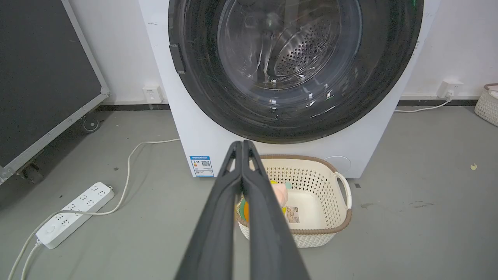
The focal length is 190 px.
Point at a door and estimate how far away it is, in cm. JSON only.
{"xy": [194, 85], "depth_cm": 44.4}
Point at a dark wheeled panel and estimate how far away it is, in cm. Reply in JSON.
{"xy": [42, 82], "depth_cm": 75.1}
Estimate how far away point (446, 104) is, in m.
1.029
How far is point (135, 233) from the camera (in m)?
0.594
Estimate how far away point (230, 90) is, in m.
0.474
